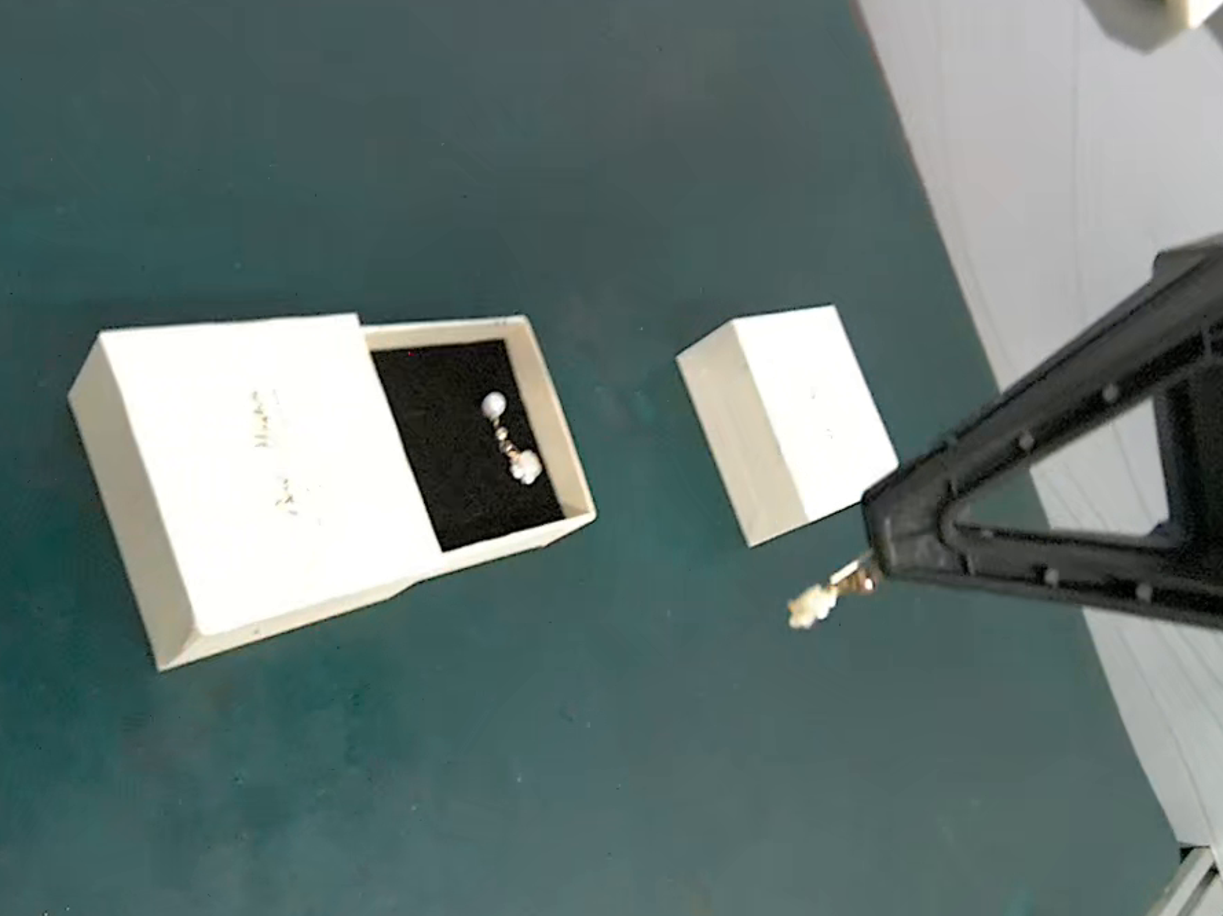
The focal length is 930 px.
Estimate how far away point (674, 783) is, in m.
0.354
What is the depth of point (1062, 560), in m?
0.174
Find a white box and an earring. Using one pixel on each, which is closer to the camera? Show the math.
White box: at (802, 449), depth: about 40.9 cm
Earring: at (517, 460), depth: about 32.1 cm
Comparison: 32.1 < 40.9
Answer: earring
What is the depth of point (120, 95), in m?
0.289
